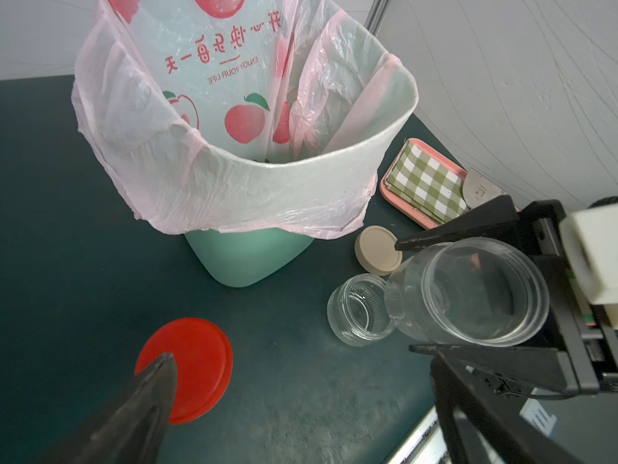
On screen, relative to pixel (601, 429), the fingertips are higher.
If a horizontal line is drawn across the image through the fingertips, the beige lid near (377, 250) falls above it.
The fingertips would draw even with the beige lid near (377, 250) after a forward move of 30 cm.
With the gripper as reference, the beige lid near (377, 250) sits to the right.
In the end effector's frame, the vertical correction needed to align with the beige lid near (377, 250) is 14 cm down.
